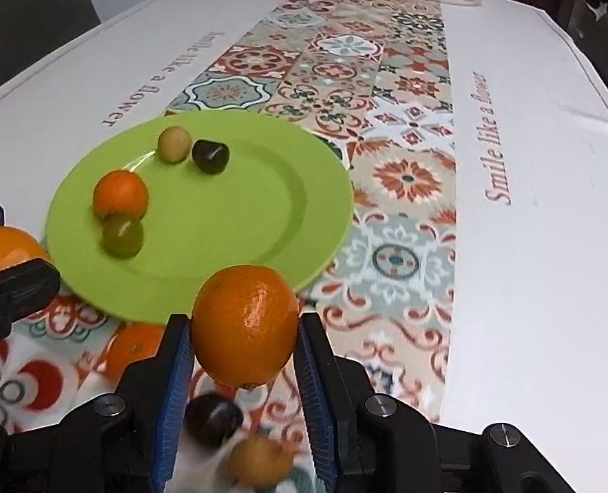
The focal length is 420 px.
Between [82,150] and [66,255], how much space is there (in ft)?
0.512

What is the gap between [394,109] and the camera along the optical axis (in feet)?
1.371

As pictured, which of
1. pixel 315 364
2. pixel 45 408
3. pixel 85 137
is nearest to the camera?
pixel 315 364

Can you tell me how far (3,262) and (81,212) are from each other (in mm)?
173

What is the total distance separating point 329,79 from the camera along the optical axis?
1.489 feet

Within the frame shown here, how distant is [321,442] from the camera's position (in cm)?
8.0

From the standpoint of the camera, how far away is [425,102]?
0.431 meters

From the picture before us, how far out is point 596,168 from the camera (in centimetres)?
37.7

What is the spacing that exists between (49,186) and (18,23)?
2.715 feet

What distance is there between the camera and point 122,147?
0.326 metres

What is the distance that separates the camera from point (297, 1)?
68.3 cm

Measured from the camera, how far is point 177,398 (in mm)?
89

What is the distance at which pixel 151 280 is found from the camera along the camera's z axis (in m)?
0.246

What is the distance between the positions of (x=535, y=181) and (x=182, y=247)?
0.313m

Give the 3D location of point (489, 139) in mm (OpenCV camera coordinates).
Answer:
(190, -103, 391)

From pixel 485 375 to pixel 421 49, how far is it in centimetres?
48.2

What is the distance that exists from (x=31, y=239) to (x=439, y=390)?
21.2cm

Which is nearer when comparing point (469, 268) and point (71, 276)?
point (71, 276)

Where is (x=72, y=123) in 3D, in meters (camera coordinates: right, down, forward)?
(-0.242, -0.129, 0.386)

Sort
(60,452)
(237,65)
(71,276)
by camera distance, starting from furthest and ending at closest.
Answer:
(237,65) → (71,276) → (60,452)

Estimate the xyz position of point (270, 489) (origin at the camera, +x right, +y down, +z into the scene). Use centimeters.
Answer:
(-1.2, 11.7, 18.0)

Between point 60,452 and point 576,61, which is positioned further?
point 576,61

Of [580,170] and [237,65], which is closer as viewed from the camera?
[580,170]
